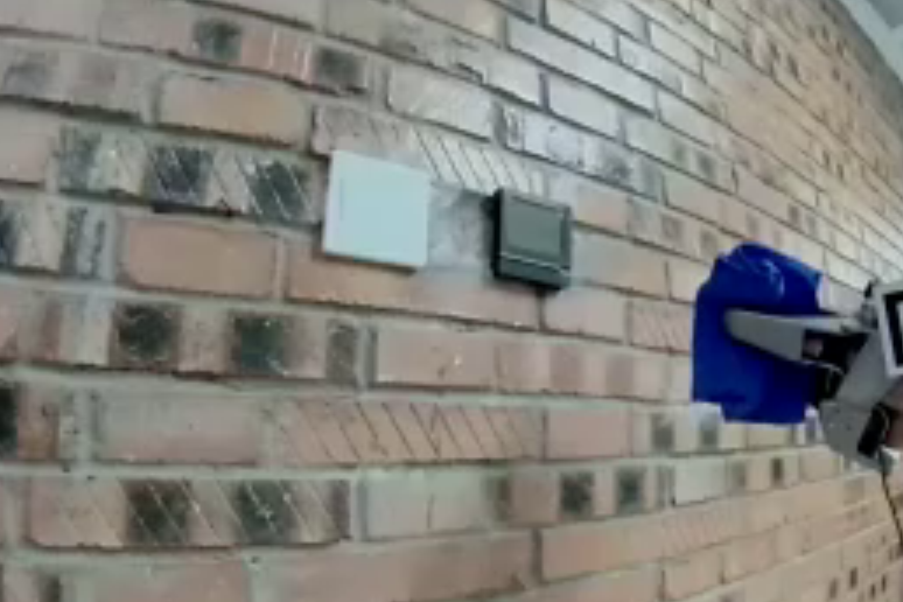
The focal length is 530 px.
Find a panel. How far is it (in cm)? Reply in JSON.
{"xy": [537, 236], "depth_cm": 49.4}
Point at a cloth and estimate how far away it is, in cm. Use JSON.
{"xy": [750, 386], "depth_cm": 38.5}
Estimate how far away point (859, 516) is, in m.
0.916
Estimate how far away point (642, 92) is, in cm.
61.7
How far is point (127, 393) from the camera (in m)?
0.322
